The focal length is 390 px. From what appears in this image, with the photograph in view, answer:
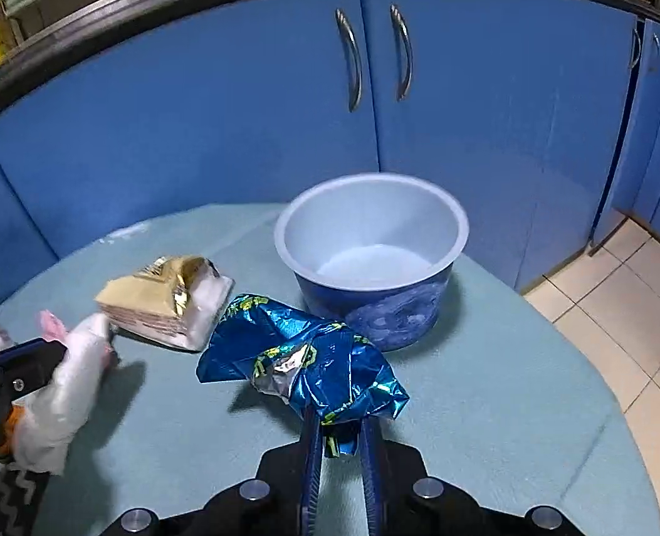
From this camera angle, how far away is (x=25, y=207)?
272 millimetres

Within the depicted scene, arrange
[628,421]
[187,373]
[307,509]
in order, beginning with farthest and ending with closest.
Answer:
[628,421], [187,373], [307,509]

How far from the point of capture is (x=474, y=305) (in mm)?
193

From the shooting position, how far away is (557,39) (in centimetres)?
46.0

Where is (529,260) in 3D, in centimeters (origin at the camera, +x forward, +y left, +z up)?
(83.2, -47.3, 2.9)

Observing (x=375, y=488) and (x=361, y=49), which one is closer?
(x=375, y=488)

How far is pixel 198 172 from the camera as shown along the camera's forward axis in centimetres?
35.3

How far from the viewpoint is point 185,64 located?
287mm

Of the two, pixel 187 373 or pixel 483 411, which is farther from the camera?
pixel 187 373

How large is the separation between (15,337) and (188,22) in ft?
0.975

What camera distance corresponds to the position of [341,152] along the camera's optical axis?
0.422 metres

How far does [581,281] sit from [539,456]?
3.390 feet

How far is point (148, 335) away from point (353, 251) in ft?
0.407

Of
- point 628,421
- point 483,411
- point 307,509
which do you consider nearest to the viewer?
point 307,509

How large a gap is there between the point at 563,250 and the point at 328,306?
38.81 inches

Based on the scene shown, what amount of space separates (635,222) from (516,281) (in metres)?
0.746

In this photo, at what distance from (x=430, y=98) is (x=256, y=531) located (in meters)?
0.475

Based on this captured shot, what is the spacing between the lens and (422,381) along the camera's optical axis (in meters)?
0.165

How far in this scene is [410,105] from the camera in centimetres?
42.7

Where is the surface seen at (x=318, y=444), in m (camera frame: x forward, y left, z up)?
(0.094, 0.003, -0.046)

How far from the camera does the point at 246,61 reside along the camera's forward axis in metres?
0.312

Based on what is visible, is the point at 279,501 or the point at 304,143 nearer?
the point at 279,501

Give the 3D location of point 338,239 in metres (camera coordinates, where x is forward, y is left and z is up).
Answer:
(0.207, -0.004, 0.016)
